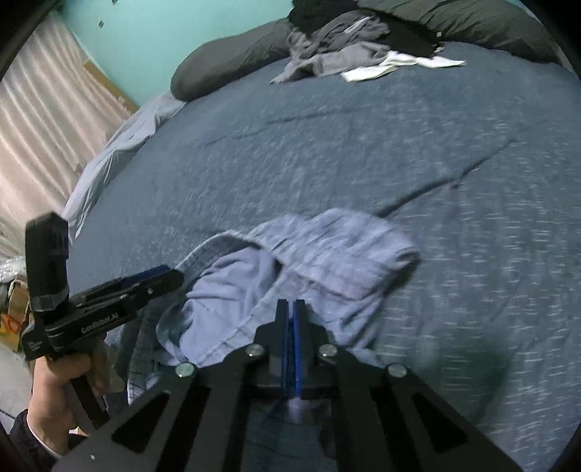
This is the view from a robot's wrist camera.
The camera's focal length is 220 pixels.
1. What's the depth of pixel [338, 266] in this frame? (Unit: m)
0.134 m
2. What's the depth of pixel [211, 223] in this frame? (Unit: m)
0.242 m
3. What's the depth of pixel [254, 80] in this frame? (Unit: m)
0.588 m
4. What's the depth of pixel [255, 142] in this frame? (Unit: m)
0.299 m
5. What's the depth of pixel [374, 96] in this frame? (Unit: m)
0.261 m
